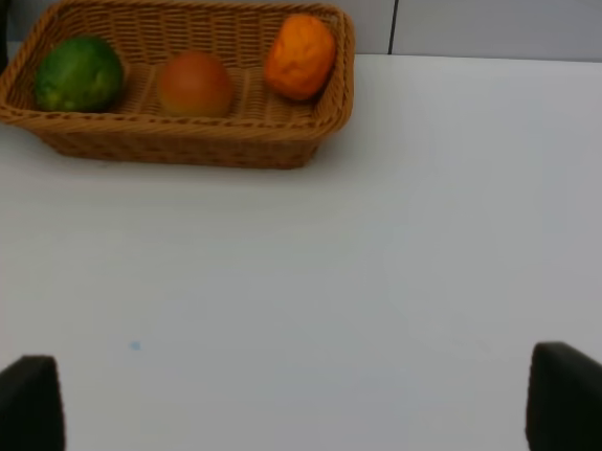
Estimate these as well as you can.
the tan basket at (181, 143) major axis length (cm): 30.1
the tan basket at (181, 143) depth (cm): 52.5
